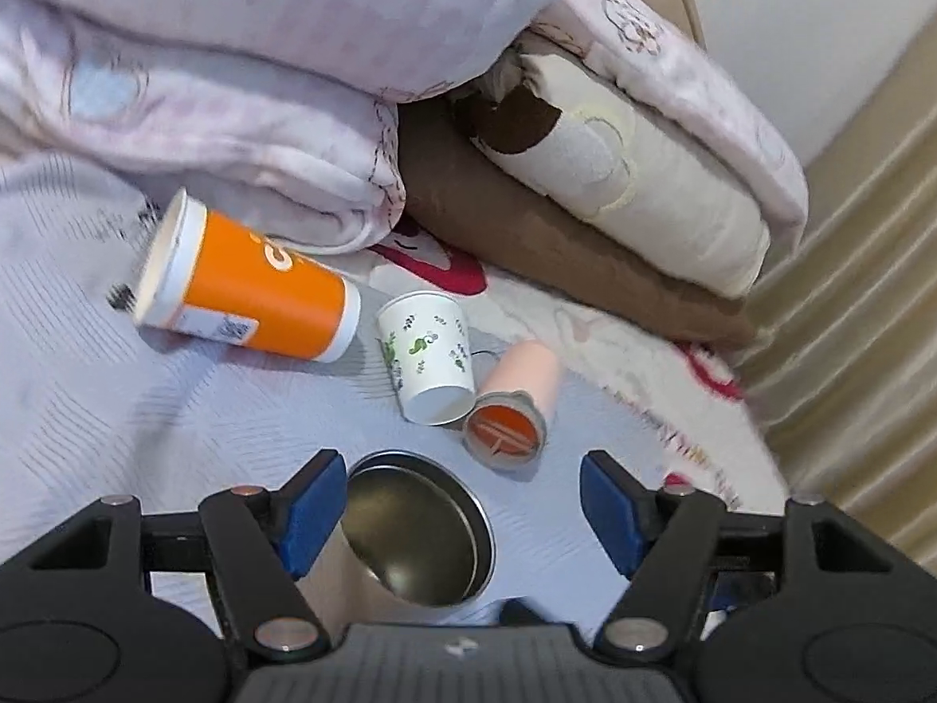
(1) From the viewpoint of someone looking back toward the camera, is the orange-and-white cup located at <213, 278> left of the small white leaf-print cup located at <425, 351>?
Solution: no
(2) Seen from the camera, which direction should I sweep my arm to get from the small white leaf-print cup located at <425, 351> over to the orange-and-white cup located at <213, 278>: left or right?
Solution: left
